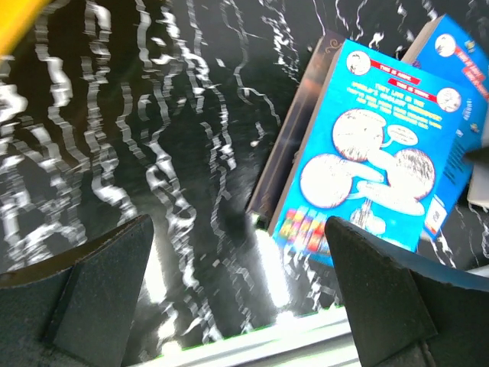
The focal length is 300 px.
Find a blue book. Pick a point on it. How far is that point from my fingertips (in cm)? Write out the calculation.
Where the fingertips would meet: at (241, 225), depth ≈ 14.9 cm
Blue book: at (369, 166), depth ≈ 26.6 cm
Ahead = object depth - fingertip depth = 26.6 - 14.9 = 11.7 cm
Right of the fingertips ≈ 11.3 cm
Down from the fingertips ≈ -3.7 cm
Total distance = √(ahead² + right² + down²) = √(11.7² + 11.3² + (-3.7)²) = 16.7 cm
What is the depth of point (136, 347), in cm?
29.9
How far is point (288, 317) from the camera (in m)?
0.316
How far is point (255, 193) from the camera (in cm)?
29.7
